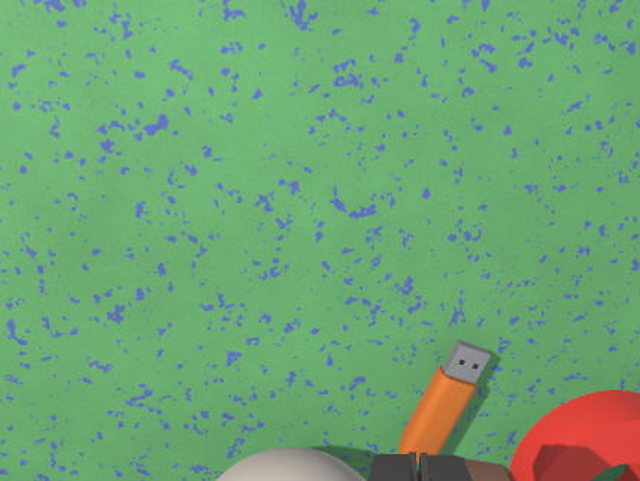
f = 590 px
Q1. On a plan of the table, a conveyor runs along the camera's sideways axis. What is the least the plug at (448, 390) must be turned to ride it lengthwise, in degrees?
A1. 68 deg

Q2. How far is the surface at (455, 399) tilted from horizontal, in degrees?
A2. 1 deg

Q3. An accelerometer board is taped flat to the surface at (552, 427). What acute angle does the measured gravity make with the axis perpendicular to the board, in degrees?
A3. 90 deg

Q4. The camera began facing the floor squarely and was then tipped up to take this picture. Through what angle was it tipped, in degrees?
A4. 19 deg

